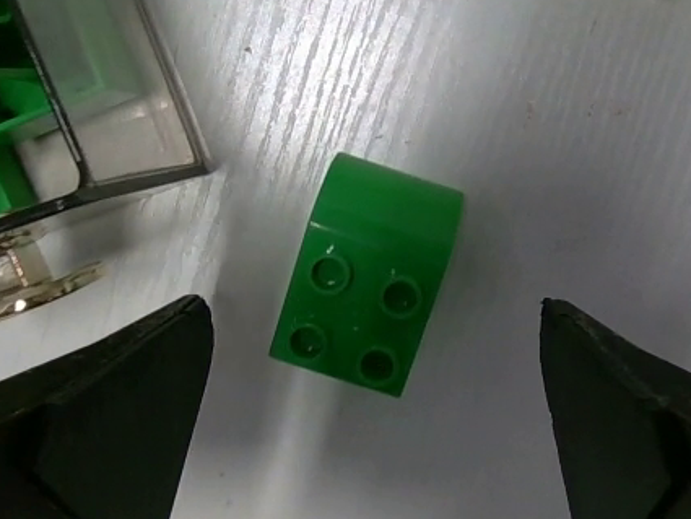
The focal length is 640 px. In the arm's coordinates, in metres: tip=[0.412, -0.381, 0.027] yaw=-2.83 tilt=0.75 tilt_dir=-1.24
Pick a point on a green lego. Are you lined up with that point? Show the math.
Green lego: pixel (378, 248)
Where the gripper would land, going straight down: (373, 313)
Gap right in the picture ≈ 0.001 m
Gap up in the picture ≈ 0.017 m
Picture right, in the arm's axes = (cos(yaw), sin(yaw)) = (cos(-2.83), sin(-2.83)) = (-0.952, -0.307)
Picture up, in the arm's axes = (-sin(yaw), cos(yaw)) = (0.307, -0.952)
Move = gap right × picture right + gap up × picture up = 0.001 × (-0.952, -0.307) + 0.017 × (0.307, -0.952) = (0.004, -0.016) m
Goal = tip + move = (0.412, -0.381) + (0.004, -0.016) = (0.416, -0.397) m
Distance to move = √(0.004² + (-0.016)²) = 0.016 m
Lined up (within 0.02 m)? 0.016 < 0.02, so yes
